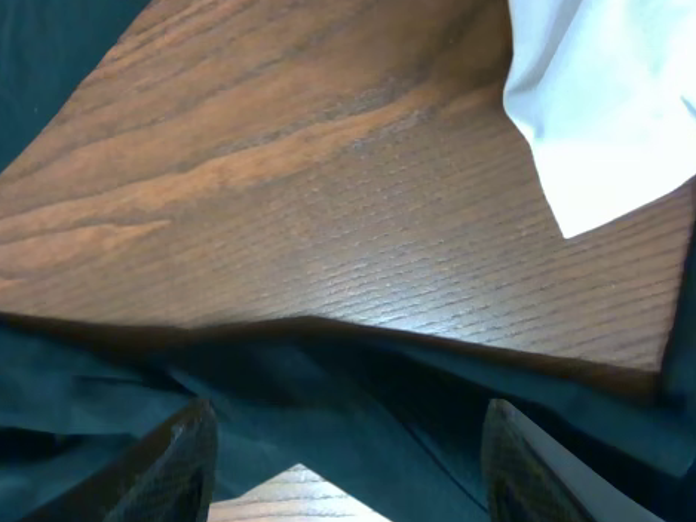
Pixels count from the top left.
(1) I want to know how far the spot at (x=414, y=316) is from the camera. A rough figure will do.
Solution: 214 millimetres
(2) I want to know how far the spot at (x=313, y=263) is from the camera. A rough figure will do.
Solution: 222 millimetres
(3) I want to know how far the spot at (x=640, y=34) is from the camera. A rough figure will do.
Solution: 162 millimetres
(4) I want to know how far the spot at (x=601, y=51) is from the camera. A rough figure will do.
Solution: 168 millimetres
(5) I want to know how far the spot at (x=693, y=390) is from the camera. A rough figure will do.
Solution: 183 millimetres
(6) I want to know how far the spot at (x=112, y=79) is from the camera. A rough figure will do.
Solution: 233 millimetres
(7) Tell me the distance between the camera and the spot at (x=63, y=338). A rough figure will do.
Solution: 267 millimetres
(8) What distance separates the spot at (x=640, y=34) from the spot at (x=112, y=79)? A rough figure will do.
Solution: 226 millimetres
